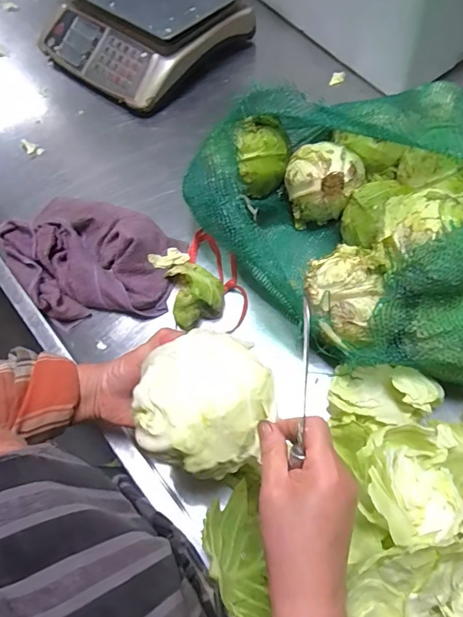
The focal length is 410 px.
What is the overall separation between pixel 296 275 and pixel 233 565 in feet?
1.17

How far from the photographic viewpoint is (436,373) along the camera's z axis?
480 mm

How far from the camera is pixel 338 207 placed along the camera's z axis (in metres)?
0.58

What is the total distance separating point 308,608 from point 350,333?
0.28 meters

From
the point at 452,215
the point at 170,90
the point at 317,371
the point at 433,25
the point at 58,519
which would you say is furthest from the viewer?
the point at 170,90

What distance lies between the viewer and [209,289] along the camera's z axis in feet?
1.85

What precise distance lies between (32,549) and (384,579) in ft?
1.07

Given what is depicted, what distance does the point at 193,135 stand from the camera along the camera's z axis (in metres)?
0.76

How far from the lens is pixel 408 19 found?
0.65m

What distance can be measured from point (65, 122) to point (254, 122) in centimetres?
41.4

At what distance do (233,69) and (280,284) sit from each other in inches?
22.41

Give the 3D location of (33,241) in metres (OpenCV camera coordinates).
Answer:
(-0.274, -0.099, 0.599)

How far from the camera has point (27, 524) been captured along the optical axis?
9.20 inches

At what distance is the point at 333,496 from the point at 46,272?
1.601 feet

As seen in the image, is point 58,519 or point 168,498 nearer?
point 58,519

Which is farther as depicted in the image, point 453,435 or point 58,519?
point 453,435

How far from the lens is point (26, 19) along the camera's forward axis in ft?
3.13

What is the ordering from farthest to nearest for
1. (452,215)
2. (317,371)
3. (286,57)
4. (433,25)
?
(286,57) → (433,25) → (317,371) → (452,215)

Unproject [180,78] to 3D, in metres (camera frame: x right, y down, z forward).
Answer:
(-0.094, -0.454, 0.781)

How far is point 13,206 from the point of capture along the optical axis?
70.2 cm

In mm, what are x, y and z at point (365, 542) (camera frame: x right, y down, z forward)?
(132, 221, 412)

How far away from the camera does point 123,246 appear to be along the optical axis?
593mm

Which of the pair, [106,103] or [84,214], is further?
[106,103]
